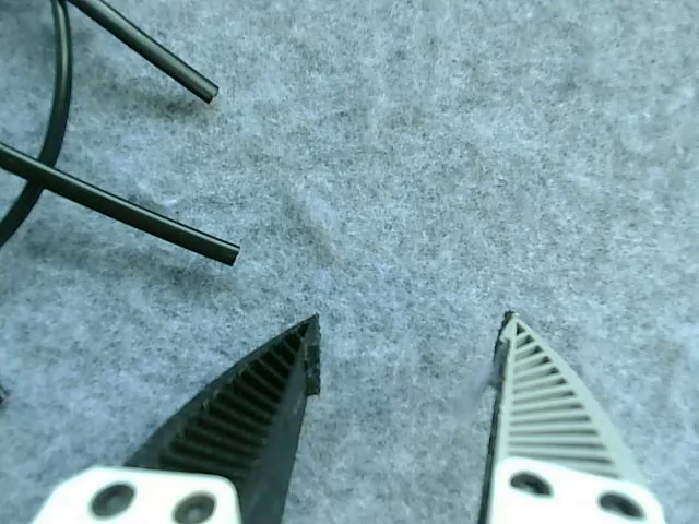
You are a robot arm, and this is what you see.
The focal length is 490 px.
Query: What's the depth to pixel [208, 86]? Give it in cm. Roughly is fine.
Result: 12cm
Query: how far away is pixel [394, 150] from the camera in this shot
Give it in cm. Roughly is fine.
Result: 13cm
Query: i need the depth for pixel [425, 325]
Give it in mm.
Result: 132mm
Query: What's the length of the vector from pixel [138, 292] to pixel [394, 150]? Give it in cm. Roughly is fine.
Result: 8cm
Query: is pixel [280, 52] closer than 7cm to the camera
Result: no
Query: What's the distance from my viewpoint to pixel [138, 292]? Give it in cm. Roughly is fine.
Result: 13cm
